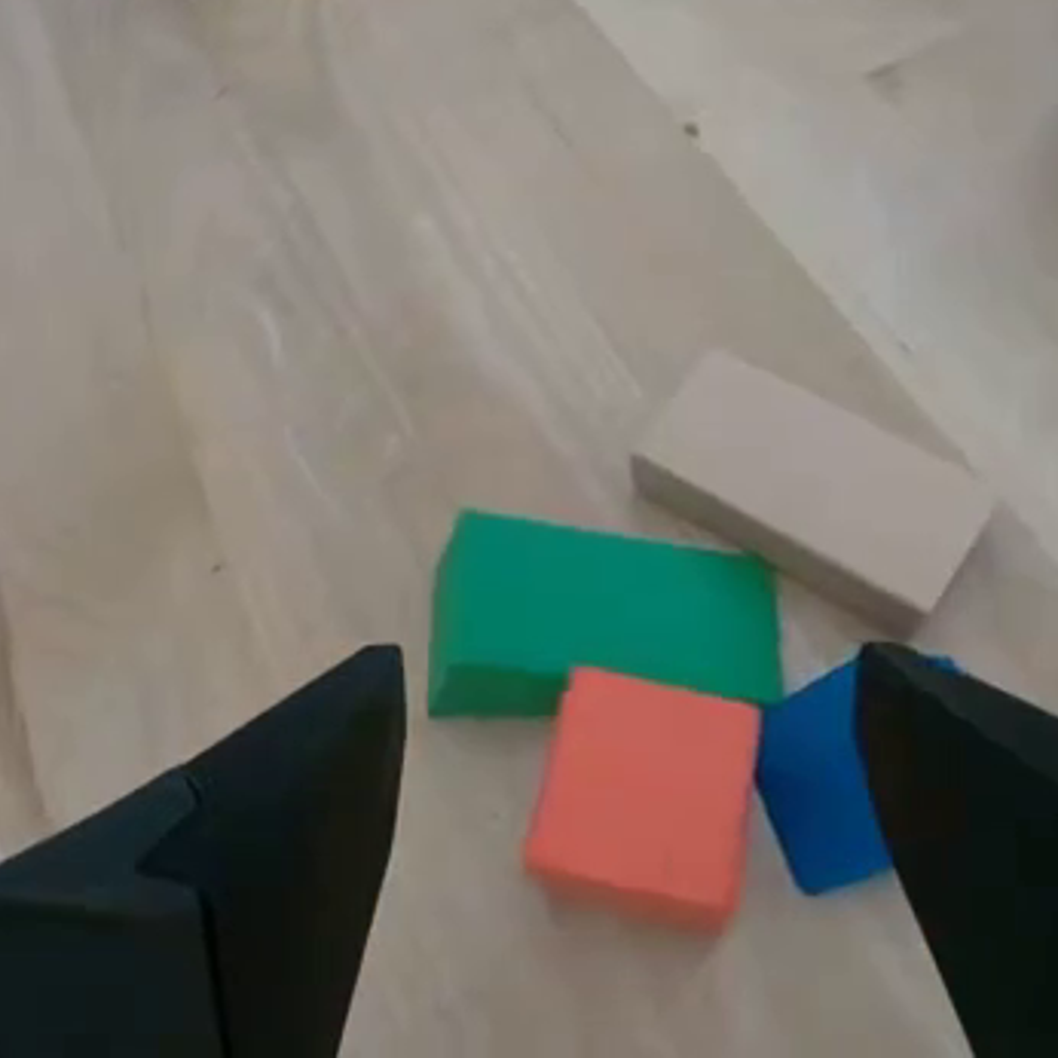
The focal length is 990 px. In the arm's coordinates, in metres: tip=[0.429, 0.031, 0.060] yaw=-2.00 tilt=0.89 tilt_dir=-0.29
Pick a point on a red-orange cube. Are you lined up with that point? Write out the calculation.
Red-orange cube: at (643, 793)
Spot straight below the gripper: (651, 773)
Gap right in the picture ~ -0.001 m
Gap up in the picture ~ -0.003 m
Picture right, in the arm's axes = (cos(yaw), sin(yaw)) = (cos(-2.00), sin(-2.00)) = (-0.416, -0.909)
Picture up, in the arm's axes = (-sin(yaw), cos(yaw)) = (0.909, -0.416)
Move = gap right * picture right + gap up * picture up = -0.001 * (-0.416, -0.909) + (-0.003) * (0.909, -0.416) = (-0.002, 0.002) m
Goal = tip + move = (0.429, 0.031) + (-0.002, 0.002) = (0.427, 0.033) m
Length of the move = sqrt((-0.002)**2 + 0.002**2) = 0.003 m
Lined up (within 0.02 m)? 0.003 < 0.02, so yes
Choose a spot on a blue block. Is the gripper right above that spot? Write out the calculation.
Blue block: at (808, 762)
Spot straight below the gripper: (651, 773)
Gap right in the picture ~ 0.025 m
Gap up in the picture ~ 0.006 m
Picture right, in the arm's axes = (cos(yaw), sin(yaw)) = (cos(-2.00), sin(-2.00)) = (-0.416, -0.909)
Picture up, in the arm's axes = (-sin(yaw), cos(yaw)) = (0.909, -0.416)
Move = gap right * picture right + gap up * picture up = 0.025 * (-0.416, -0.909) + 0.006 * (0.909, -0.416) = (-0.005, -0.025) m
Goal = tip + move = (0.429, 0.031) + (-0.005, -0.025) = (0.424, 0.006) m
Length of the move = sqrt((-0.005)**2 + (-0.025)**2) = 0.025 m
Lined up (within 0.02 m)? 0.025 >= 0.02, so no
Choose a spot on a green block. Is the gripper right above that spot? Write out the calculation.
Green block: at (558, 597)
Spot straight below the gripper: (651, 773)
Gap right in the picture ~ -0.014 m
Gap up in the picture ~ 0.034 m
Picture right, in the arm's axes = (cos(yaw), sin(yaw)) = (cos(-2.00), sin(-2.00)) = (-0.416, -0.909)
Picture up, in the arm's axes = (-sin(yaw), cos(yaw)) = (0.909, -0.416)
Move = gap right * picture right + gap up * picture up = -0.014 * (-0.416, -0.909) + 0.034 * (0.909, -0.416) = (0.037, -0.001) m
Goal = tip + move = (0.429, 0.031) + (0.037, -0.001) = (0.466, 0.030) m
Length of the move = sqrt(0.037**2 + (-0.001)**2) = 0.037 m
Lined up (within 0.02 m)? 0.037 >= 0.02, so no
